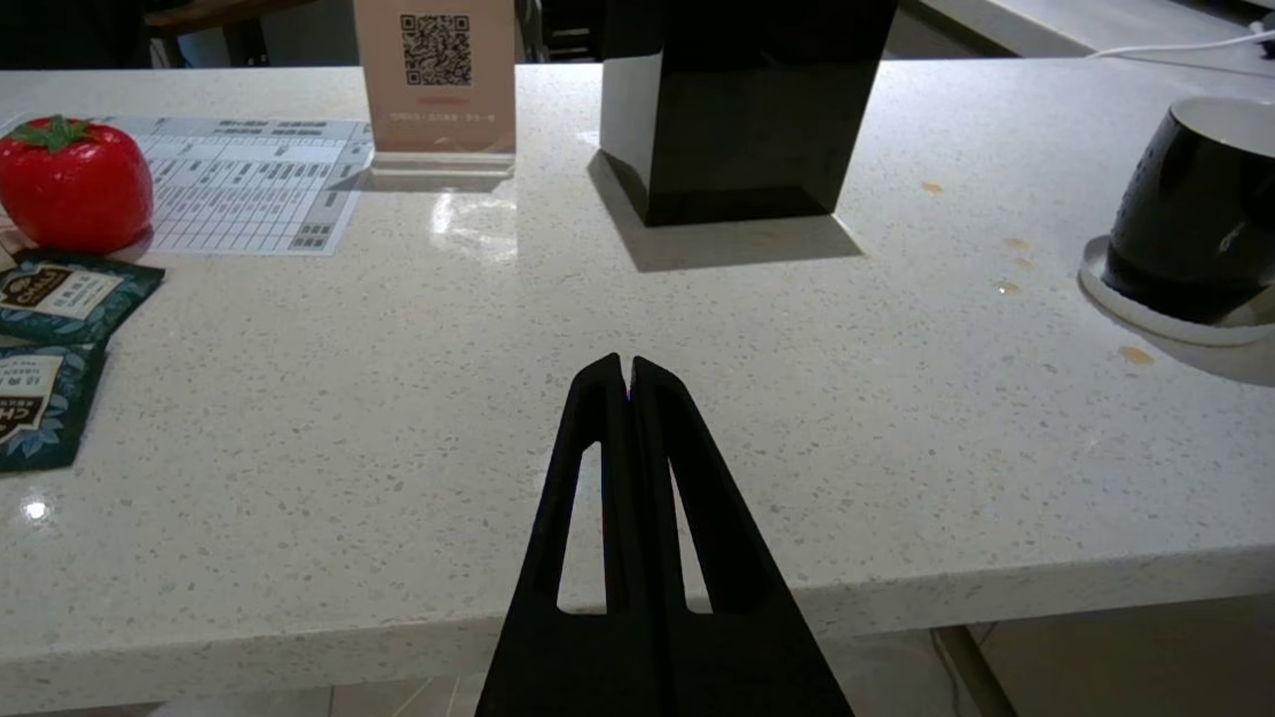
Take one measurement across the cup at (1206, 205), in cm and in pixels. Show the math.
Physical size ~ 12.0 cm
Edge pixels: (1194, 321), (1219, 98)
Size in pixels = sqrt((1219 - 1194)**2 + (321 - 98)**2) = 224 px
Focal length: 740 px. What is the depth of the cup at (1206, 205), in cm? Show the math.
Distance = focal length * physical size / size in pixels = 740 * 12.0 / 224 = 39.6 cm
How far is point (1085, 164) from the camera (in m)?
0.576
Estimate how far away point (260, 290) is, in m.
0.418
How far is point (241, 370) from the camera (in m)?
0.366
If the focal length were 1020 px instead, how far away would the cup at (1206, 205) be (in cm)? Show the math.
Distance = focal length * physical size / size in pixels = 1020 * 12.0 / 224 = 54.6 cm
